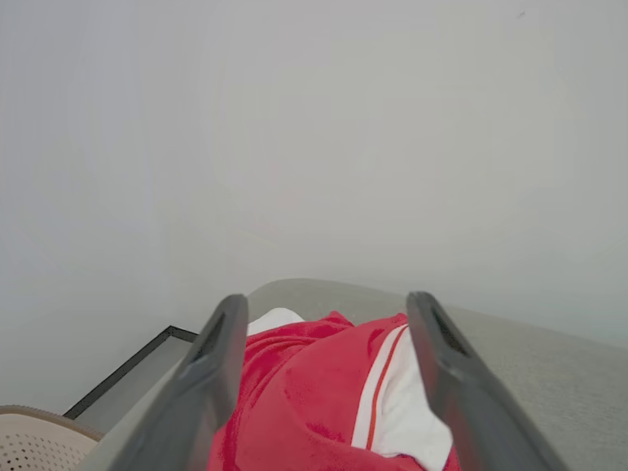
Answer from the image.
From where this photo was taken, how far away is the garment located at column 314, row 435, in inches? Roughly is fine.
Approximately 9 inches
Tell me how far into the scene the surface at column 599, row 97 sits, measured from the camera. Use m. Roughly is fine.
Approximately 0.45 meters
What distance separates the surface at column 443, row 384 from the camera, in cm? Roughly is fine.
Approximately 8 centimeters
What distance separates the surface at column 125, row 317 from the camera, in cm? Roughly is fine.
Approximately 80 centimeters
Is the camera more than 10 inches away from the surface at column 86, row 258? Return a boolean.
True
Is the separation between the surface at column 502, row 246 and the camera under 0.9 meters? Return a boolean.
True
